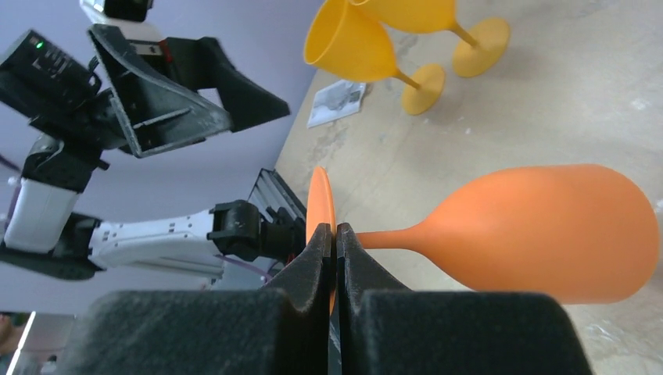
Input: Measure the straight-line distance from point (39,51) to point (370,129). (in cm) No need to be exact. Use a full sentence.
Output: As the crow flies, point (39,51) to point (370,129) is 40 centimetres.
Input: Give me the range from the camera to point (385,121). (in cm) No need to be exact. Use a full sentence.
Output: The camera is separated from point (385,121) by 52 centimetres.
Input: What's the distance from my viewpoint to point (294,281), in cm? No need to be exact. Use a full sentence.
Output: Seen from the camera, point (294,281) lies at a depth of 8 centimetres.
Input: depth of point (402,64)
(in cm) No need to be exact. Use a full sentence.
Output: In camera coordinates, point (402,64) has a depth of 52 centimetres.
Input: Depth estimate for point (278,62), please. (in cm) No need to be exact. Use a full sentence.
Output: Relative to the camera, point (278,62) sits at a depth of 78 centimetres.
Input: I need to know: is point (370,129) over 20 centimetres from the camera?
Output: Yep
